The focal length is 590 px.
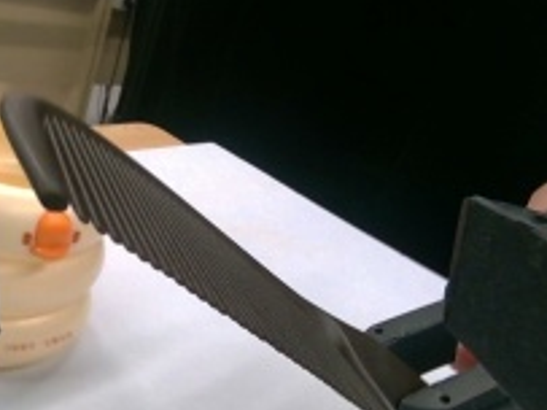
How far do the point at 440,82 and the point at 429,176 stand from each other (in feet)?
0.61

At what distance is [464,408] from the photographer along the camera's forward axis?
171 mm

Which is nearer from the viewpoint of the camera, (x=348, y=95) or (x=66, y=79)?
(x=348, y=95)

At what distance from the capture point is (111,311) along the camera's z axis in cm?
34.7

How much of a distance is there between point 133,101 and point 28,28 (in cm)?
41.6

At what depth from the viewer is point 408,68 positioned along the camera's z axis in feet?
4.14

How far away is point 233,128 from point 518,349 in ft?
4.82

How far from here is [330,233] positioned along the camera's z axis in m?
0.57

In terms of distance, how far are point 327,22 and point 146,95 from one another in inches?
20.03

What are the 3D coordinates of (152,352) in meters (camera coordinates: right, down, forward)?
(-0.070, 0.085, 0.329)

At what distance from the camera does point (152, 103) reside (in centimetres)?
156.7

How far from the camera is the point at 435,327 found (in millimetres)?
212

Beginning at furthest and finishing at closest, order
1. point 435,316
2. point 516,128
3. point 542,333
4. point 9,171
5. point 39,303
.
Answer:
1. point 516,128
2. point 9,171
3. point 39,303
4. point 435,316
5. point 542,333

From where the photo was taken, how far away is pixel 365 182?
134.6 centimetres

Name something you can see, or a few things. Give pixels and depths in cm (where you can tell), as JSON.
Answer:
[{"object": "comb", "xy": [198, 249]}, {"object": "cup", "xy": [41, 303], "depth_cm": 25.8}]

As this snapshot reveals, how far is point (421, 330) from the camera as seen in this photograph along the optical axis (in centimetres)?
20.8

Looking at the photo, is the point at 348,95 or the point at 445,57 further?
the point at 348,95

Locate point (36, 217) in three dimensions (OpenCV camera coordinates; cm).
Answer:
(-10.0, 0.5, 23.4)
